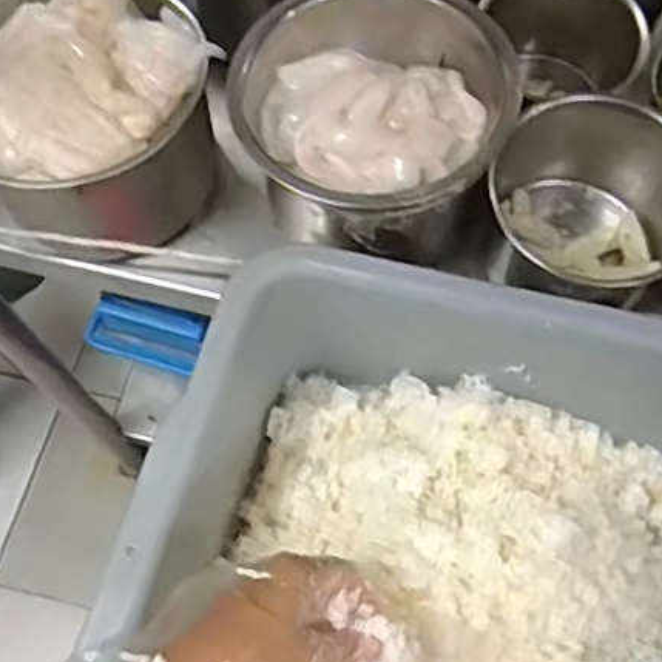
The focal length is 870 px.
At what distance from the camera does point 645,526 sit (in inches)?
24.38

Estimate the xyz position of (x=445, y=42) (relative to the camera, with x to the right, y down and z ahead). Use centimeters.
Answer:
(7.5, -18.9, 56.2)

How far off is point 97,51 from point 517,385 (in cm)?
35.3

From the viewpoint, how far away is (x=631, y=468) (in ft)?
2.072

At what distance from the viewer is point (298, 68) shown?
556 millimetres

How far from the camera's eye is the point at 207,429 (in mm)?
520

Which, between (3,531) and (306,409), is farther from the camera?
(3,531)

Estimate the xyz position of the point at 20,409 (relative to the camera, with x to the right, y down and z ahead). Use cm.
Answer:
(-47.1, 11.9, 133.2)

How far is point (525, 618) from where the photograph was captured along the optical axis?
0.539 meters

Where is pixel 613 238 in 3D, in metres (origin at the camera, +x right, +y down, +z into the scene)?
(0.200, -0.065, 0.608)

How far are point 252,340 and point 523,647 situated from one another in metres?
0.260

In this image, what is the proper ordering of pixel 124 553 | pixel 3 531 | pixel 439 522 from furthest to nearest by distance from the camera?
pixel 3 531, pixel 439 522, pixel 124 553

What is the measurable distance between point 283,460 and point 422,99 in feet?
0.856

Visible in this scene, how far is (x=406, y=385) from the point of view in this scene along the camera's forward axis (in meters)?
0.612

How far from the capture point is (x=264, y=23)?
1.756 feet

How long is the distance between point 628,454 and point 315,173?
12.22 inches

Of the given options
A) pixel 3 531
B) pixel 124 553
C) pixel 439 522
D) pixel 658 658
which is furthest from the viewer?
pixel 3 531

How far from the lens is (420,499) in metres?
0.547

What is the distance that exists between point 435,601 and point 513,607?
0.063 meters

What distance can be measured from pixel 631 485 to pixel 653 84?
0.285 m

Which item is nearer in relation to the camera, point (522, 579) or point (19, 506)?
point (522, 579)

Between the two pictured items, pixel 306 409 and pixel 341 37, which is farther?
pixel 306 409

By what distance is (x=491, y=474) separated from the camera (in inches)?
22.28
